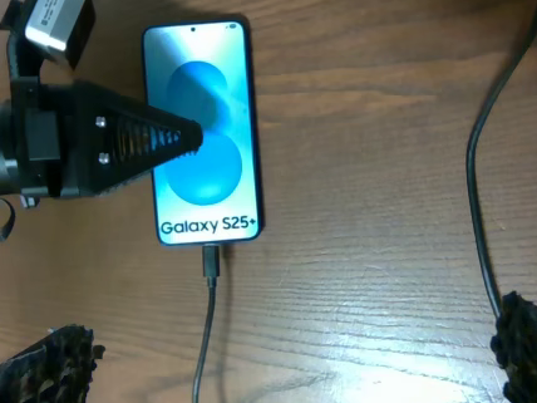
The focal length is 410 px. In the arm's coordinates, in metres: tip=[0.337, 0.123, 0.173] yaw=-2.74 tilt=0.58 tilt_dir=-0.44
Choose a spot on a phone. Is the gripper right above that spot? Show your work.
Phone: at (198, 77)
Going straight down, the gripper lands at: (392, 252)
Gap right in the picture ≈ -0.136 m
Gap up in the picture ≈ 0.122 m
Picture right, in the arm's axes = (cos(yaw), sin(yaw)) = (cos(-2.74), sin(-2.74)) = (-0.920, -0.391)
Picture up, in the arm's axes = (-sin(yaw), cos(yaw)) = (0.391, -0.920)
Move = gap right * picture right + gap up * picture up = -0.136 * (-0.920, -0.391) + 0.122 * (0.391, -0.920) = (0.173, -0.059) m
Goal = tip + move = (0.337, 0.123) + (0.173, -0.059) = (0.510, 0.064) m
Length of the move = sqrt(0.173^2 + (-0.059)^2) = 0.183 m
Lined up (within 0.02 m)? 0.183 >= 0.02, so no
